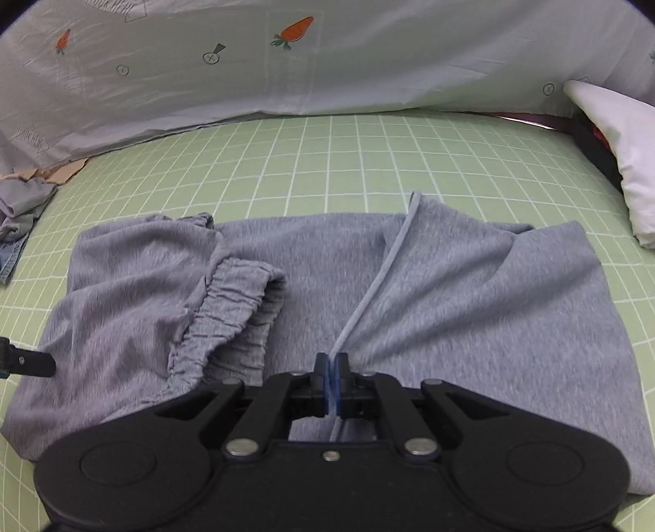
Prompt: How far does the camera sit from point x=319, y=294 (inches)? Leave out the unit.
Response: 8.3

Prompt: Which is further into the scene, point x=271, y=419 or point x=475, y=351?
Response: point x=475, y=351

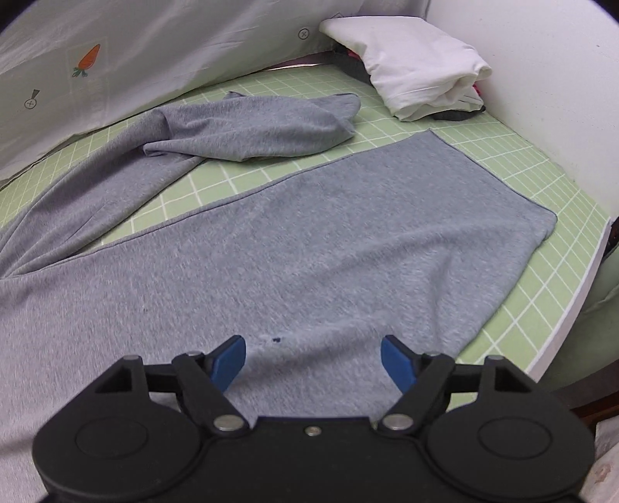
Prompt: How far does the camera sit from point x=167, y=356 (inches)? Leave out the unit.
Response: 6.9

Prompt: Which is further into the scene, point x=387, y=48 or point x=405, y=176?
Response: point x=387, y=48

